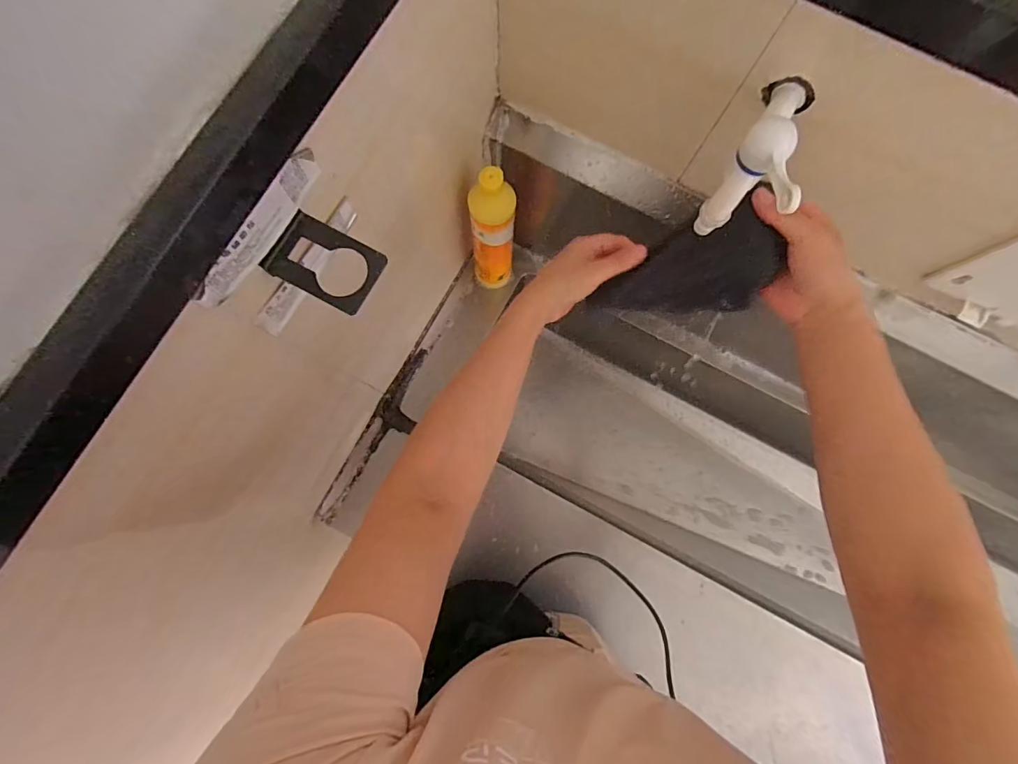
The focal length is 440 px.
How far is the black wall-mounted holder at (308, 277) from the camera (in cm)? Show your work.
Edges: (277, 239), (372, 289)
Physical size ≈ 7.1 cm
Size in the image = √((372 - 277)² + (289 - 239)²) = 107 px
Distance from the camera = focal length · physical size / size in the image = 440 · 7.1 / 107 = 29.2 cm
